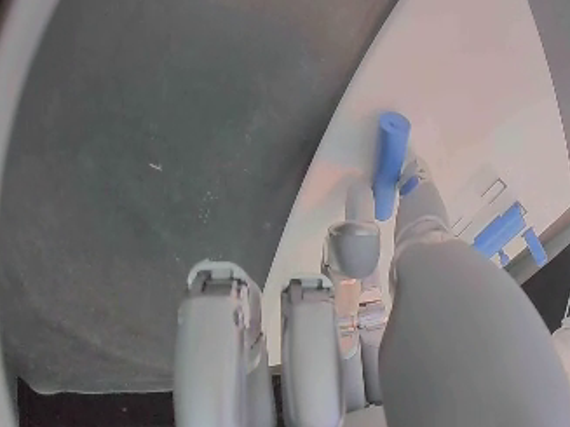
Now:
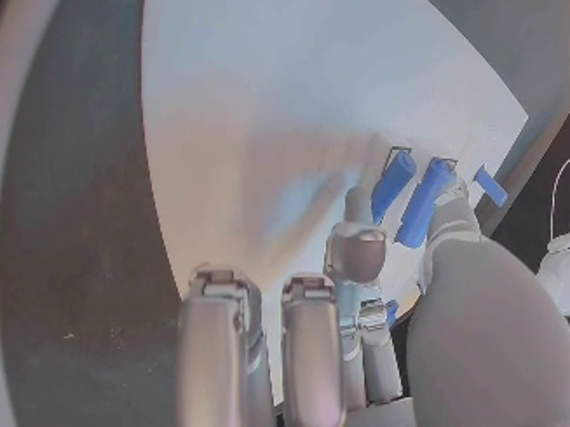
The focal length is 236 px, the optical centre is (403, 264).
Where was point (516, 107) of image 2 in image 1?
[569, 186]
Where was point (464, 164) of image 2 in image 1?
[523, 217]
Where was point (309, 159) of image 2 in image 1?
[447, 152]
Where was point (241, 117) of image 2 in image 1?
[431, 92]
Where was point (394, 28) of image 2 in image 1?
[530, 93]
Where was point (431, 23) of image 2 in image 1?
[548, 100]
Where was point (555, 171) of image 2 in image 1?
out of view
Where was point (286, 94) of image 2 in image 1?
[461, 98]
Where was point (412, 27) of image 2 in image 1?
[538, 97]
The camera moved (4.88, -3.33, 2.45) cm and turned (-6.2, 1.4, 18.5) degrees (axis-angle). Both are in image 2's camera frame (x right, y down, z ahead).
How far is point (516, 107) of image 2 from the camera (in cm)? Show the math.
In image 1: (569, 186)
Lens distortion: too large to triangulate
Estimated depth ~ 24.6 cm
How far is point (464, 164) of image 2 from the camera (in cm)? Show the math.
In image 1: (523, 217)
Lens distortion: too large to triangulate
Estimated depth ~ 23.3 cm
